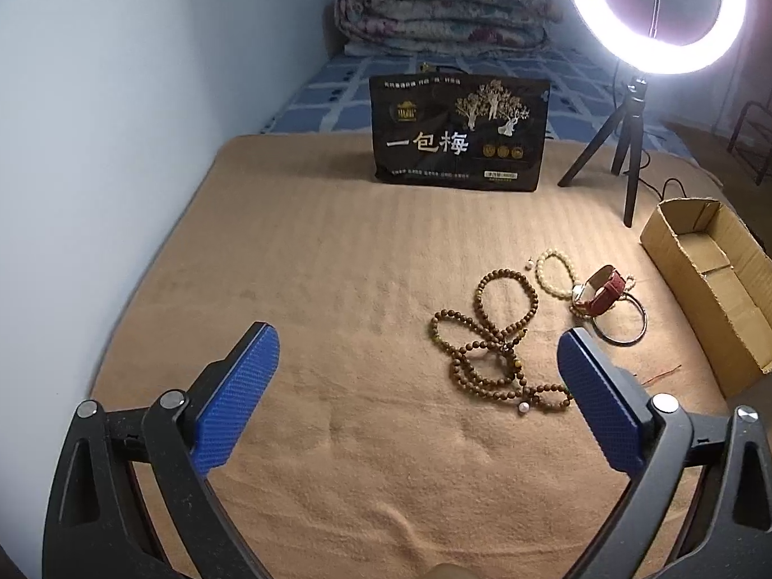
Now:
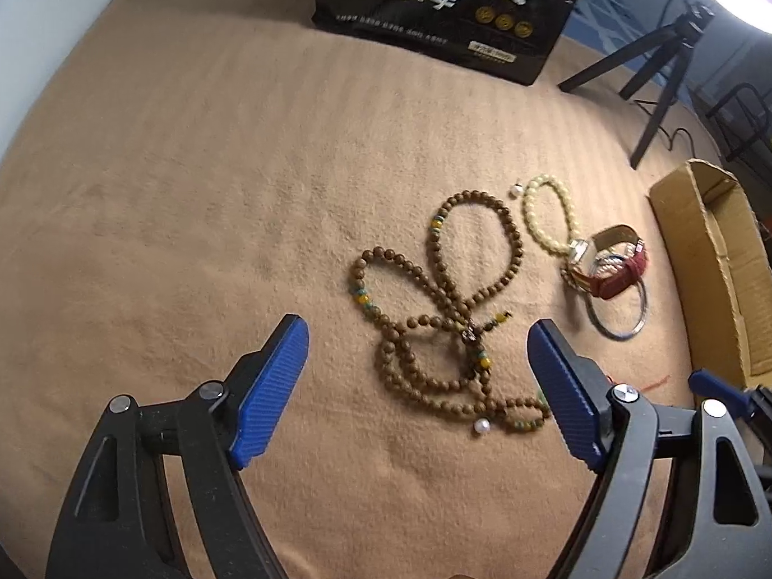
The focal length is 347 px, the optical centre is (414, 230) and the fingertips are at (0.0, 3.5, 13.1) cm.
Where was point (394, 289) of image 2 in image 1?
[456, 332]
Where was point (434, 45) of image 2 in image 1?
[461, 180]
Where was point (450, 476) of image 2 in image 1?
[506, 442]
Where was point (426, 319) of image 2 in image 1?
[477, 343]
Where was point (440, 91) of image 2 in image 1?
[470, 212]
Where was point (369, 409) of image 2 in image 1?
[448, 402]
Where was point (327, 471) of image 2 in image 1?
[422, 444]
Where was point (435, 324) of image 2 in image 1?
[483, 346]
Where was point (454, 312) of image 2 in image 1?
[495, 339]
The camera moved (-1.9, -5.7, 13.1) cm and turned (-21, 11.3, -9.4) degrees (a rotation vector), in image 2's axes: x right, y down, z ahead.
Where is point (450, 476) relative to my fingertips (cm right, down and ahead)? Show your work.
Match in image 1: (506, 442)
Lens distortion: significant, but it mostly cancels in the depth
With the camera's turn undone = (506, 442) rotated by (21, -11.3, 9.4) degrees = (407, 296)
Disparity in y = 296 - 476 = -180 px
Pixels from centre = 296 - 230 = 66 px
Depth = (focal length · move down - pixels from centre · move ahead) / disparity = (347 · (-5.7) - 66 · 13.1) / (-180) = (-1977.9 - 864.6) / (-180) = -2842.5 / (-180) = 15.8 cm
Right of the camera ≈ 2.0 cm
Down from the camera ≈ 13.8 cm
Offset = (right, down, depth) - fingertips = (2.0, 13.8, 15.8) - (0.0, 3.5, 13.1) = (2.0, 10.3, 2.7) cm
Is that point where the fingertips would close? no
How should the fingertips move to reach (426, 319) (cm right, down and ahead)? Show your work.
Match in image 1: (477, 343)
Lens distortion: too large to triangulate
Depth by eye ≈ 18.4 cm
Right of the camera = (x - centre x) · depth / focal length = (426 - 414) · 18.4 / 347 = 0.6 cm
Down from the camera = (y - centre y) · depth / focal length = (319 - 230) · 18.4 / 347 = 4.7 cm
Offset = (right, down, depth) - fingertips = (0.6, 4.7, 18.4) - (0.0, 3.5, 13.1) = (0.6, 1.2, 5.3) cm
Is that point where the fingertips would close? no
